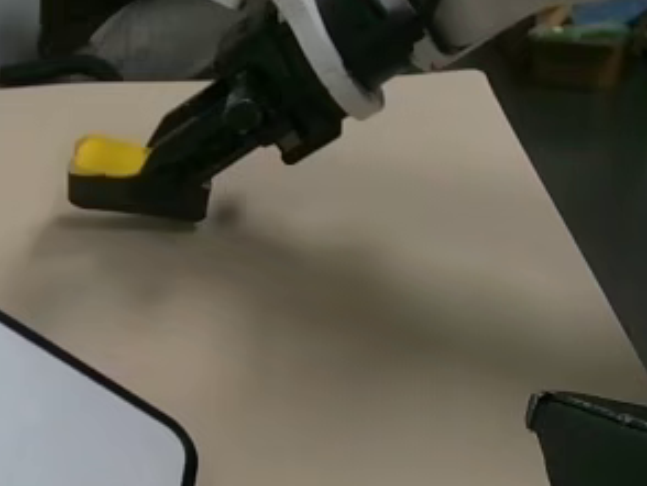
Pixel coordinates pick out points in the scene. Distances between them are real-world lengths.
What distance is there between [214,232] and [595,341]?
175 mm

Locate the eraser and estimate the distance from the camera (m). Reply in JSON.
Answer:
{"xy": [133, 179], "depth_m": 0.410}

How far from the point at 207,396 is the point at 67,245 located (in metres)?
0.139

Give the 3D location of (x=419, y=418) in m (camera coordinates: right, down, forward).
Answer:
(0.032, 0.061, 0.303)

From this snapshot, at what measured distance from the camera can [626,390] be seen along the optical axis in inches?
12.83

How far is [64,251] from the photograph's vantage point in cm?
40.0

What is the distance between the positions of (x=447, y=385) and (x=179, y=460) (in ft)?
0.347

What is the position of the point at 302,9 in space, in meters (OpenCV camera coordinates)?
(-0.010, -0.090, 0.353)

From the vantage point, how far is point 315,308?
1.184 ft

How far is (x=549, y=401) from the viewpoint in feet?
0.348

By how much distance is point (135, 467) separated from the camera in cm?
25.1

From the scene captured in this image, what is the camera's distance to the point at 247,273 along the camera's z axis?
38.4 centimetres

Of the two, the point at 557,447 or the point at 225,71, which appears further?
the point at 225,71

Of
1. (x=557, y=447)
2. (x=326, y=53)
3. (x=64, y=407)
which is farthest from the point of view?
(x=326, y=53)

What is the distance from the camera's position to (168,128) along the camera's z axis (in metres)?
0.412

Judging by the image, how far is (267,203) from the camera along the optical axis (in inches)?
17.41

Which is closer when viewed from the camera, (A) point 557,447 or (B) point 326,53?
(A) point 557,447

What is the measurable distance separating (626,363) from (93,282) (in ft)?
0.715
